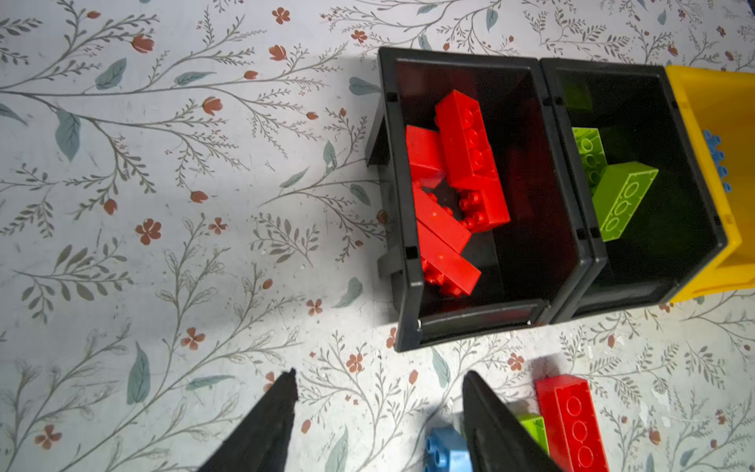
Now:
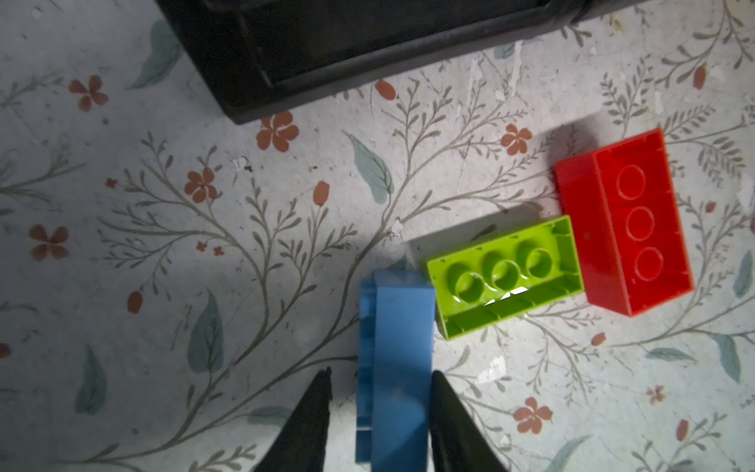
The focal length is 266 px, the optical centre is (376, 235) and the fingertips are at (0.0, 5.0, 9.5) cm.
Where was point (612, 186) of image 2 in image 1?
[564, 406]
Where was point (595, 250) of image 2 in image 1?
[556, 441]
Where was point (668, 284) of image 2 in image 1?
[597, 471]
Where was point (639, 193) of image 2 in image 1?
[578, 413]
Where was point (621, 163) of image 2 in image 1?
[568, 394]
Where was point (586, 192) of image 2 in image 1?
[551, 407]
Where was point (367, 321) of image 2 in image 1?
[443, 470]
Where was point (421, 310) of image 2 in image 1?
[469, 467]
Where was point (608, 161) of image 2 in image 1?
[561, 392]
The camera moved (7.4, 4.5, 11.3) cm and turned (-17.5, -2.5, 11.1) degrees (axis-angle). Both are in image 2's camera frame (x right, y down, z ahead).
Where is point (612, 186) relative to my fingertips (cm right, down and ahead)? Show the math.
In image 1: (564, 406)
Lens distortion: small, but non-square pixels can throw off triangulation
Estimated depth ≈ 10.4 cm
Right of the camera = (x - centre x) · depth / focal length = (612 - 376) · 10.4 / 266 = 9.2 cm
Down from the camera = (y - centre y) · depth / focal length = (186 - 235) · 10.4 / 266 = -1.9 cm
From the fingertips = (right, down, depth) - fingertips = (9.2, -1.9, 10.4) - (0.0, 5.0, 9.5) = (9.2, -6.9, 0.9) cm
If I closed now, would that point be between the fingertips? no
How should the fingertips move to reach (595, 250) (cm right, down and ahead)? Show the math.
In image 1: (556, 441)
Lens distortion: small, but non-square pixels can throw off triangulation
Estimated depth ≈ 10.9 cm
Right of the camera = (x - centre x) · depth / focal length = (595 - 376) · 10.9 / 266 = 9.0 cm
Down from the camera = (y - centre y) · depth / focal length = (250 - 235) · 10.9 / 266 = 0.6 cm
From the fingertips = (right, down, depth) - fingertips = (9.0, 0.6, 10.9) - (0.0, 5.0, 9.5) = (9.0, -4.4, 1.4) cm
If I closed now, would that point be between the fingertips? no
